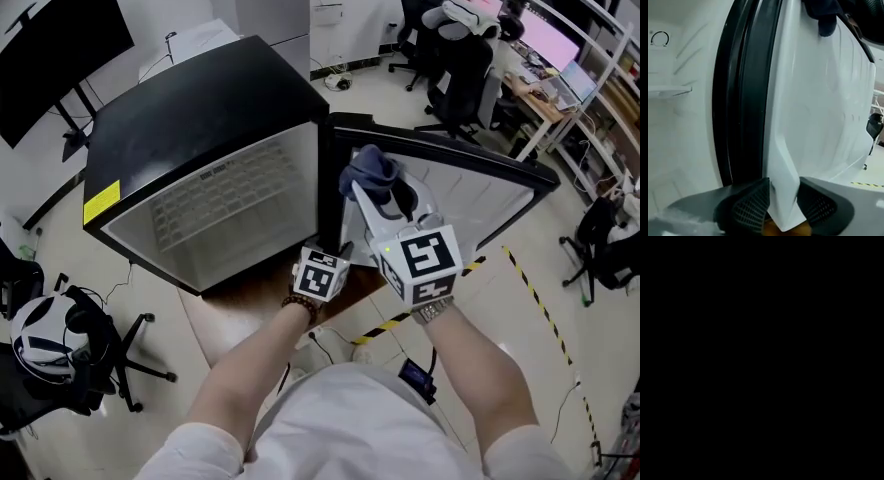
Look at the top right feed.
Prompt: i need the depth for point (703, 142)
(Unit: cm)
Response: 11.2 centimeters

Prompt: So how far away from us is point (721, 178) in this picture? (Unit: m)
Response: 0.127 meters

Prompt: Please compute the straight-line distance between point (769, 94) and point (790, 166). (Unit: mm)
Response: 73 millimeters

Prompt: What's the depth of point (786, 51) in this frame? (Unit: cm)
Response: 8.1 centimeters

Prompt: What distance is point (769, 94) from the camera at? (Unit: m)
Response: 0.095 meters

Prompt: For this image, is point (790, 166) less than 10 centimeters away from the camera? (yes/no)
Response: yes

